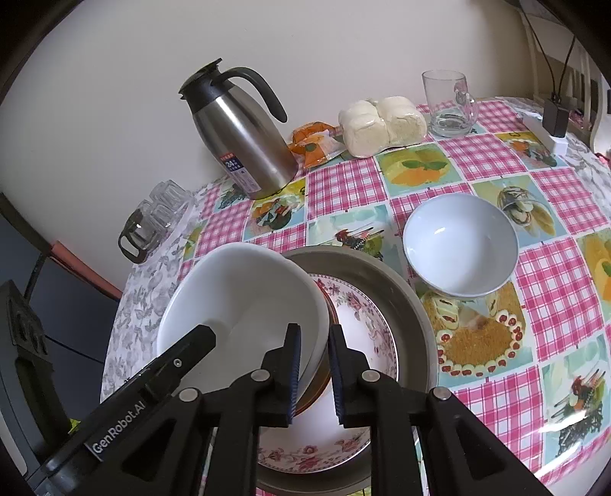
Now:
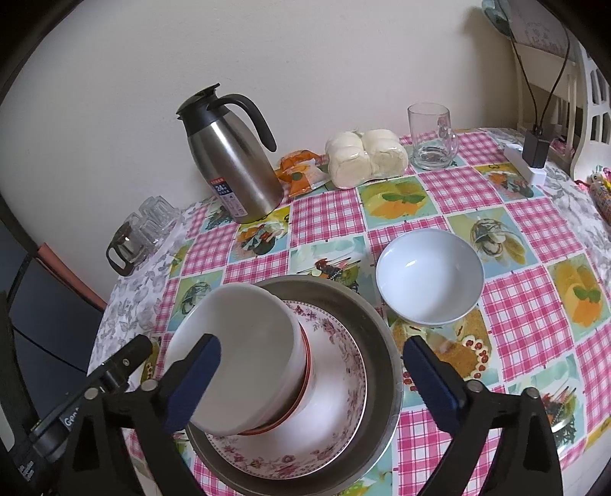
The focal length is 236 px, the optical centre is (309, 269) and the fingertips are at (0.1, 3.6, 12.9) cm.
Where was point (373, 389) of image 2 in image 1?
[404, 371]
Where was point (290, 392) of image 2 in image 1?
[313, 376]
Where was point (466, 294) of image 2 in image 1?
[500, 265]
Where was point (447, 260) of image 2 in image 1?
[477, 228]
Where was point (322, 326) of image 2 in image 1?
[347, 301]
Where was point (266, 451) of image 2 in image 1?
[286, 442]
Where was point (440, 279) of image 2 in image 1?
[471, 248]
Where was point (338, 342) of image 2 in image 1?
[365, 318]
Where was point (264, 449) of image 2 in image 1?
[283, 439]
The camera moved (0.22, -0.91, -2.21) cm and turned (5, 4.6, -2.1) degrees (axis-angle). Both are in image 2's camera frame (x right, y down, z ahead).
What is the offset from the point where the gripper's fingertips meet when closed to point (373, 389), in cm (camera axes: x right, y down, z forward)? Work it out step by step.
Same point in image 1: (404, 371)
Lens distortion: too large to triangulate
Depth by eye ≈ 16.6 cm
Right of the camera ≈ 5.1 cm
Down from the camera ≈ 9.6 cm
From the fingertips = (right, down, depth) - fingertips = (5.1, 9.6, 16.6) - (0.1, 3.6, 12.9) = (5.0, 6.0, 3.7) cm
Would the fingertips close on that exact spot? no
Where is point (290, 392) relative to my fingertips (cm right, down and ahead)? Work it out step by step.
Same point in image 1: (313, 376)
Lens distortion: too large to triangulate
Depth by eye ≈ 13.0 cm
Right of the camera ≈ -1.2 cm
Down from the camera ≈ 7.5 cm
From the fingertips = (right, down, depth) - fingertips = (-1.2, 7.5, 13.0) - (0.1, 3.6, 12.9) = (-1.3, 3.9, 0.1) cm
Would the fingertips close on that exact spot? no
